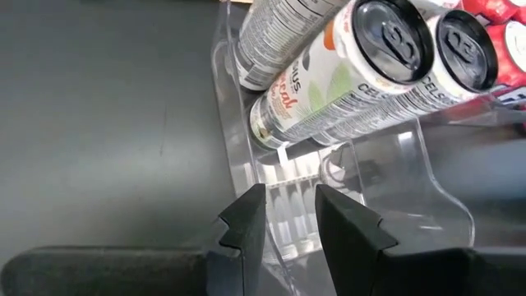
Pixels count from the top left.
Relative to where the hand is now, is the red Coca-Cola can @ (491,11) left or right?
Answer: right
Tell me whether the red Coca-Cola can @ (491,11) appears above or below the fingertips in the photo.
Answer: above
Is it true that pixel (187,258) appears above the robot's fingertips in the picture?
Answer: no
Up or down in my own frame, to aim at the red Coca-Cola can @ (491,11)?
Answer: up
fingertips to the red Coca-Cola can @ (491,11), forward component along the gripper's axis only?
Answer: 18.2 cm
